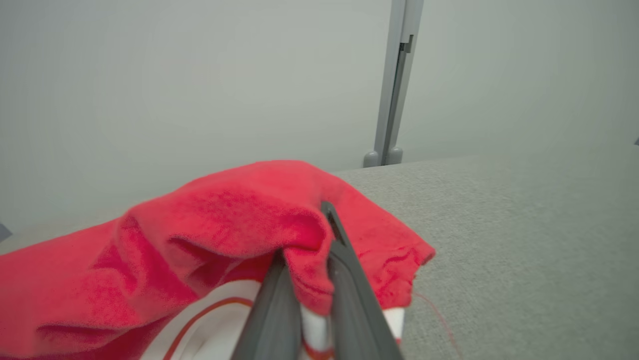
From the camera's point of view, is pixel [287, 88] or pixel [434, 239] farther away? Answer in a sentence.
As for pixel [434, 239] and pixel [287, 88], the farther away is pixel [287, 88].

Estimate the distance from the camera to pixel [354, 75]. Answer in centimetres. Answer in a sentence.
Measured from the camera, pixel [354, 75] is 51.8cm away.

Order pixel [53, 188] and pixel [579, 286] by distance to the camera: which is closest? Answer in a sentence.
In the comparison between pixel [53, 188] and pixel [579, 286], the closer to the camera is pixel [579, 286].

Depth estimate for pixel [349, 111], please. Answer in centimetres. Answer in a sentence.
Pixel [349, 111] has a depth from the camera of 55.9cm.

What is the true 3D distance from pixel [354, 75] to pixel [53, 188]? Answer in centimetres. Answer in a sentence.
The distance of pixel [354, 75] from pixel [53, 188] is about 68.4cm.

What's the camera depth reading for pixel [198, 160]? Answer in centimetres. Answer in a sentence.
From the lens, pixel [198, 160] is about 54.2cm away.

